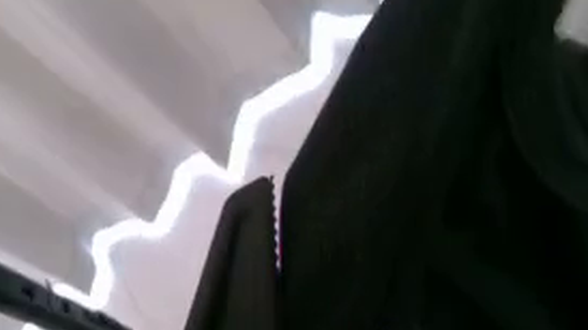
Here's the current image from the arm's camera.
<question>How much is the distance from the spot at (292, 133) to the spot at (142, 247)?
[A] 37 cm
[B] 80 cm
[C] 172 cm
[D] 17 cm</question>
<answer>A</answer>
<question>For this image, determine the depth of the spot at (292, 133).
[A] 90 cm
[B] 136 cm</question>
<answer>B</answer>
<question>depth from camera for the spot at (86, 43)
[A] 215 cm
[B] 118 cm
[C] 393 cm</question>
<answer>B</answer>
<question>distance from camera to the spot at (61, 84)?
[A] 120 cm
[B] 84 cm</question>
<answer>A</answer>
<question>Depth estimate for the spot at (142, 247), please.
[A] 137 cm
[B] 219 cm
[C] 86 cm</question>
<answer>A</answer>
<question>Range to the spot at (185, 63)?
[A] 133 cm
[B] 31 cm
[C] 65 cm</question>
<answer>A</answer>
